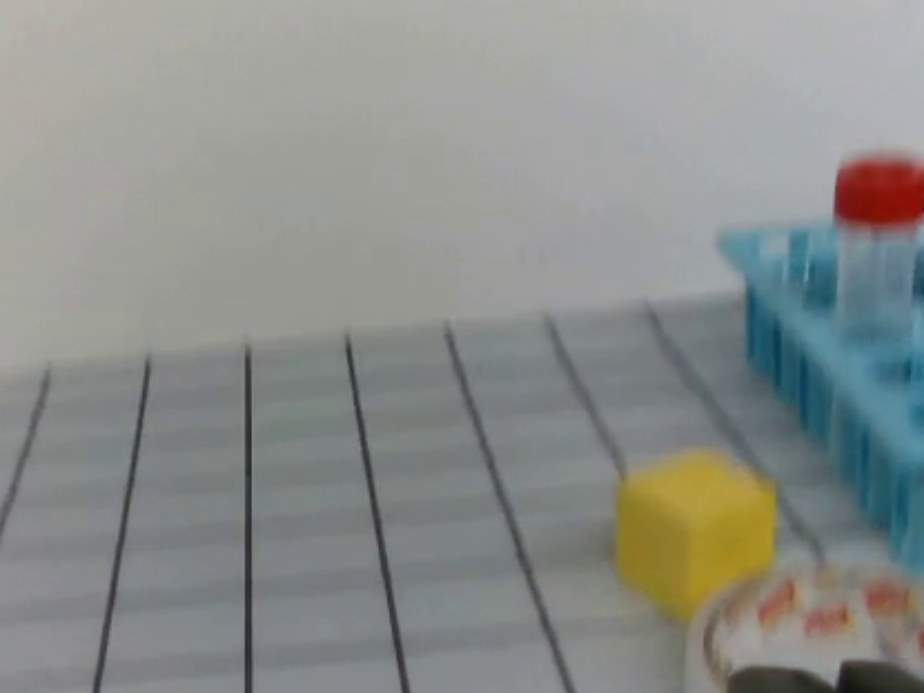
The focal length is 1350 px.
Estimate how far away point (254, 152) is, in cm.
63.2
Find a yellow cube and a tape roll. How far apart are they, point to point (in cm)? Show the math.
Yellow cube: at (691, 526), depth ~ 42.7 cm
Tape roll: at (847, 631), depth ~ 43.2 cm
Offset in the image plane ~ 6.1 cm
Depth offset = 43.2 - 42.7 = 0.5 cm
Straight-line distance = sqrt(offset in the image plane**2 + depth offset**2) = sqrt(6.1**2 + 0.5**2) = 6.1 cm
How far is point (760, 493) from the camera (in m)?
0.437
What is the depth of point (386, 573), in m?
0.488
